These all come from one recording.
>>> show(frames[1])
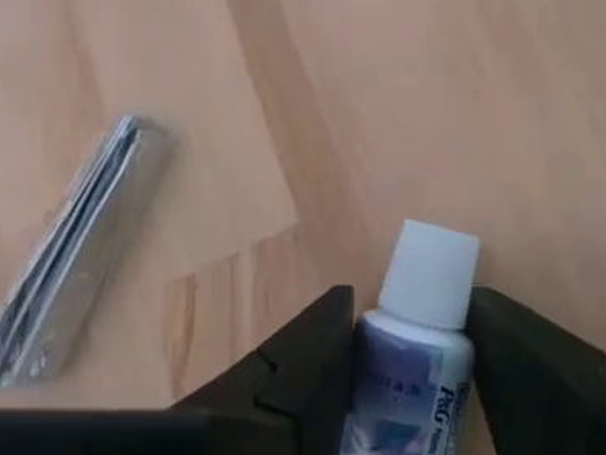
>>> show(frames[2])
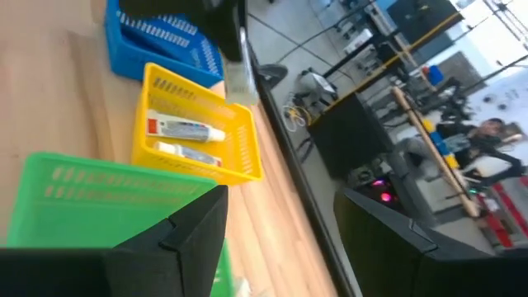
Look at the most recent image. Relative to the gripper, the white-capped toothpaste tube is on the left.
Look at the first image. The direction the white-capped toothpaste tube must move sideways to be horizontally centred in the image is left.
